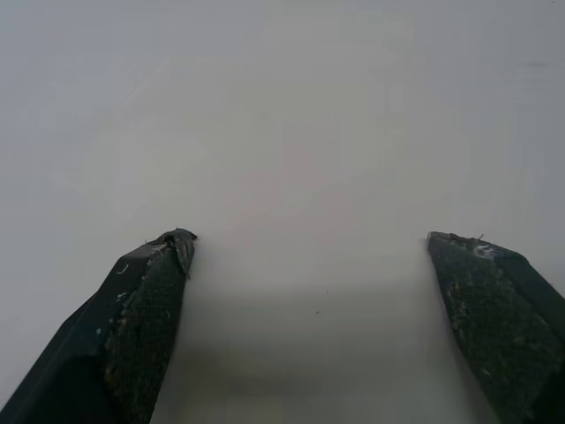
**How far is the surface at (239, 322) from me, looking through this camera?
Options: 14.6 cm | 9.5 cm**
9.5 cm

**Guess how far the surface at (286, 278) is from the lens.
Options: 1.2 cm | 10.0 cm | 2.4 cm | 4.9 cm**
10.0 cm

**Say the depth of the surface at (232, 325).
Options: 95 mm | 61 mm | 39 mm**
95 mm

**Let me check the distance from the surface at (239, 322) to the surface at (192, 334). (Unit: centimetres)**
1.3 cm.

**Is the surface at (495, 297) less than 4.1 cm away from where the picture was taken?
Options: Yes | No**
No

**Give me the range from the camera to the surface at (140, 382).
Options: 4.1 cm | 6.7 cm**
6.7 cm

